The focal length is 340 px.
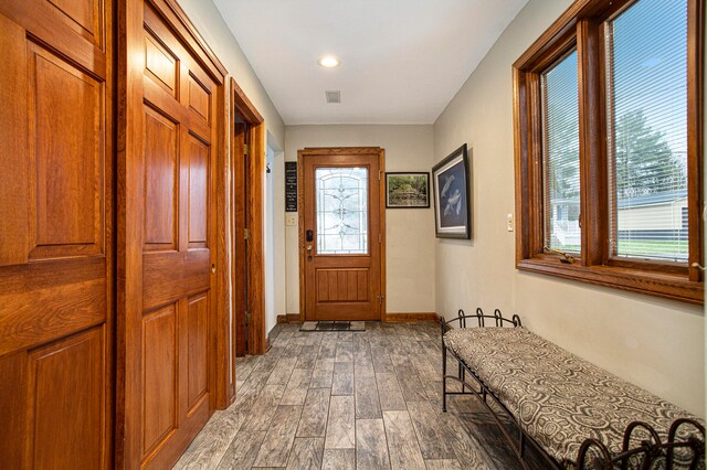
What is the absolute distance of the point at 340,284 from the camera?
425cm

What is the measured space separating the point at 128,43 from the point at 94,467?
1446 millimetres

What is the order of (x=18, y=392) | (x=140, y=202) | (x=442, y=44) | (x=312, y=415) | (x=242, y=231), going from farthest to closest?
1. (x=242, y=231)
2. (x=442, y=44)
3. (x=312, y=415)
4. (x=140, y=202)
5. (x=18, y=392)

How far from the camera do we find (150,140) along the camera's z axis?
4.59 feet

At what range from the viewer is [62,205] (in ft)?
3.29

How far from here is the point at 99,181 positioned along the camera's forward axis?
3.76ft

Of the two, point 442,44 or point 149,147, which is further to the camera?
point 442,44

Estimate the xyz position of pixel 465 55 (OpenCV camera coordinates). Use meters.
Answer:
(0.88, -1.41, 2.67)

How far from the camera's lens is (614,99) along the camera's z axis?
1542 mm

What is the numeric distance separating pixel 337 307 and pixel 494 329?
8.13 feet

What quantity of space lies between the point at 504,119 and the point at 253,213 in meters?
2.15

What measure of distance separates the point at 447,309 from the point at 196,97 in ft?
10.1

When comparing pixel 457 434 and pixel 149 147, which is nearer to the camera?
pixel 149 147

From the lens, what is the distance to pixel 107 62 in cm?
117

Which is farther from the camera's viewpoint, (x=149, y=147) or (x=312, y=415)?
(x=312, y=415)

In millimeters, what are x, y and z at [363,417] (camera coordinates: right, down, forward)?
(62, 1083, 2014)

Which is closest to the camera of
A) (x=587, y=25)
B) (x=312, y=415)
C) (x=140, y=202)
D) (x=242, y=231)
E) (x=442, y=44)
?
(x=140, y=202)

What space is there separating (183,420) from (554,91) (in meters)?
2.72

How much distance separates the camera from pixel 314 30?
2303 mm

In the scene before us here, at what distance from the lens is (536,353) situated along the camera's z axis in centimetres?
162

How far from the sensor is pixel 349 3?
6.66ft

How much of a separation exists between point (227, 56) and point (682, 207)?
2.50 m

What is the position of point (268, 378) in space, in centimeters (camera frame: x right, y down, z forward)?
(-64, 110, 259)
